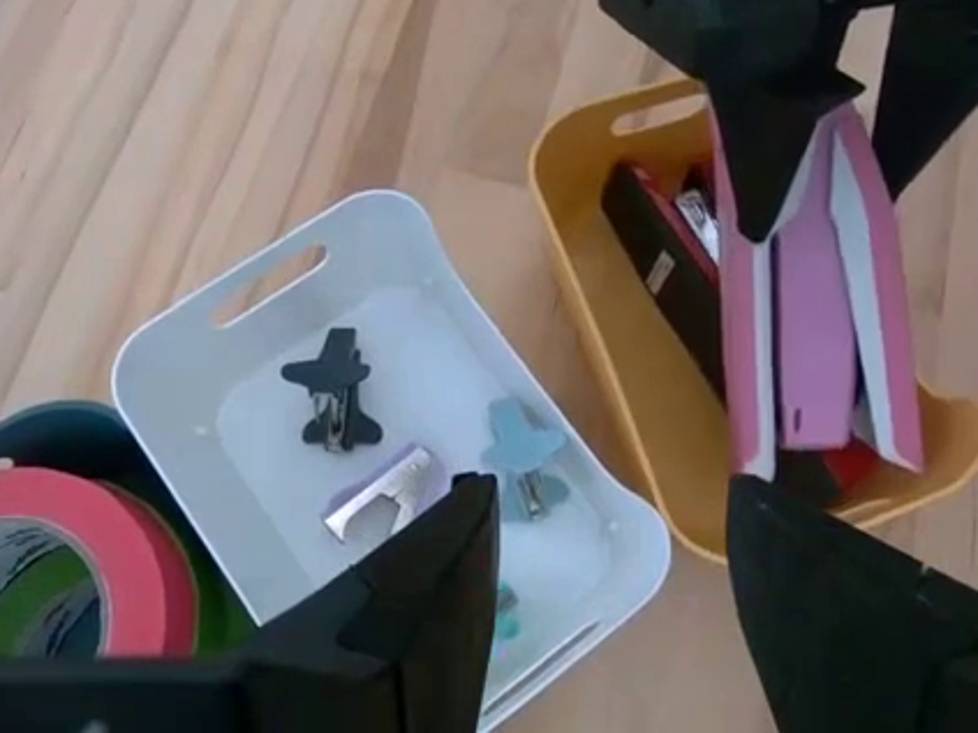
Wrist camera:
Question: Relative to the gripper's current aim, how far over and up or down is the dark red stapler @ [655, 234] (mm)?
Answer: Right 40 millimetres, then up 0 millimetres.

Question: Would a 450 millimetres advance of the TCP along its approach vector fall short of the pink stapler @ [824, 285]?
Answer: No.

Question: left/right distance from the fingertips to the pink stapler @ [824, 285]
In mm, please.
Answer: Right 93 millimetres.

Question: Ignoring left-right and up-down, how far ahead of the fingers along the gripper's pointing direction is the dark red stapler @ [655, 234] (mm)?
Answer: 266 millimetres.

